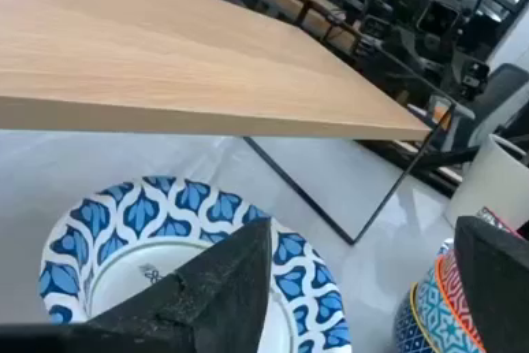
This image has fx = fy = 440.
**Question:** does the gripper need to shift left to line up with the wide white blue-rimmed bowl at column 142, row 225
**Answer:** Yes.

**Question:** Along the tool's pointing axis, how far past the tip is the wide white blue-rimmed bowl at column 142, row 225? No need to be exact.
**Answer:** 0.17 meters more.

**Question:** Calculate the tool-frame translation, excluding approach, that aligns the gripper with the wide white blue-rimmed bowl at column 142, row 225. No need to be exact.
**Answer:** Go 0.13 meters to the left and 0.09 meters down.

